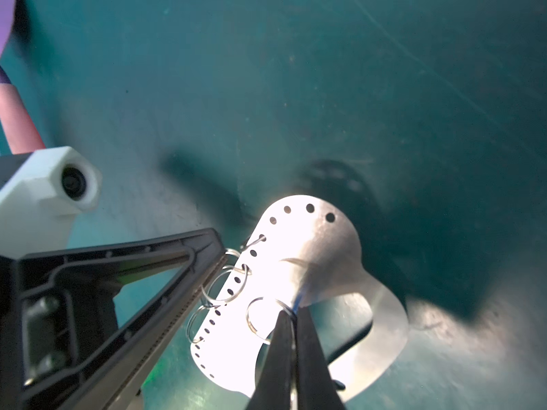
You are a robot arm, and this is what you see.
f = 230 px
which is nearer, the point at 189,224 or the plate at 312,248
The plate at 312,248, it seems.
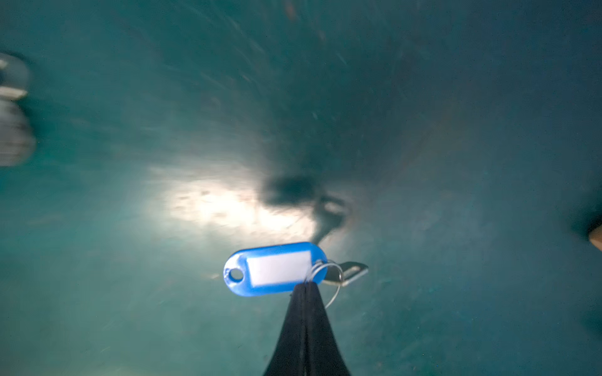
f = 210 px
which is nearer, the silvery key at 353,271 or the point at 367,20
The point at 367,20, it seems.
